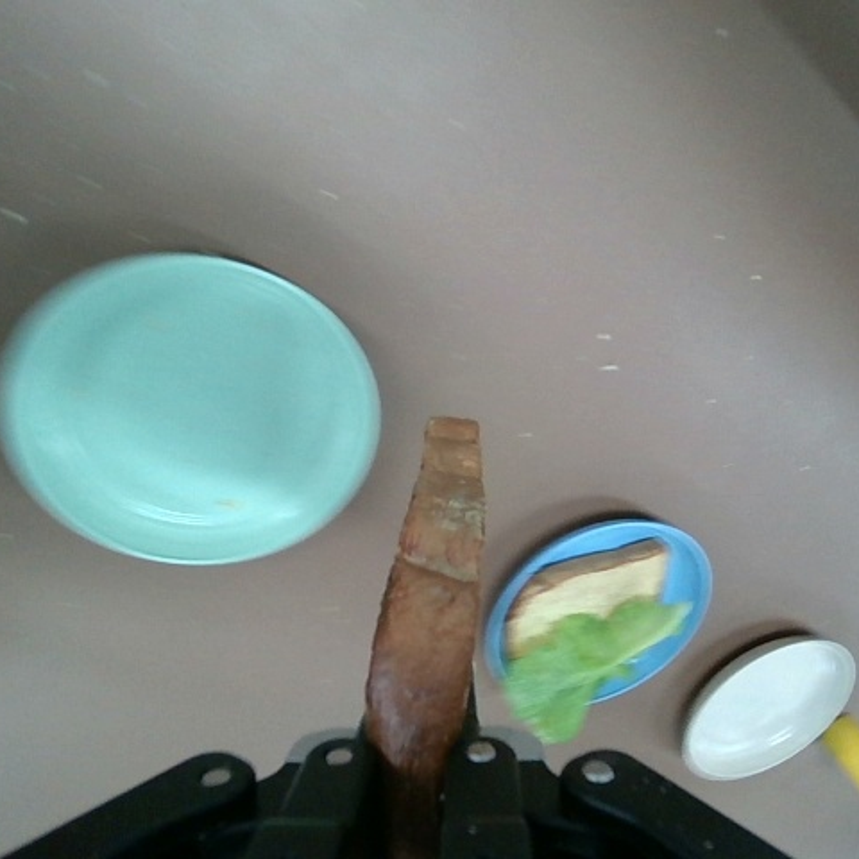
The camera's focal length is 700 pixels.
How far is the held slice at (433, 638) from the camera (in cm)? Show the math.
Real span ≈ 1.8 cm
Endpoints: (375, 630), (475, 645)
Apparent span = √((475 − 375)² + (645 − 630)²) = 101 px
Depth = focal length × real span / apparent span = 700 × 1.8 / 101 = 12.5 cm
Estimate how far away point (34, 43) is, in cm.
32.3
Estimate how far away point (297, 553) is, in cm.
50.3
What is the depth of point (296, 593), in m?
0.519
